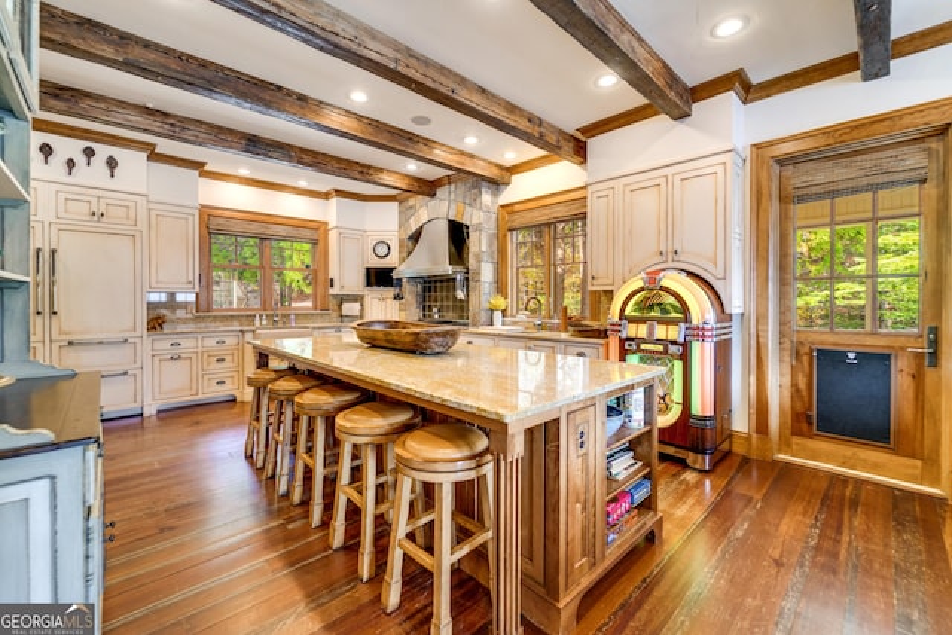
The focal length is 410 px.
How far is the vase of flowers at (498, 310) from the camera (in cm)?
500.8
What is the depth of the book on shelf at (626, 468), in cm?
192.6
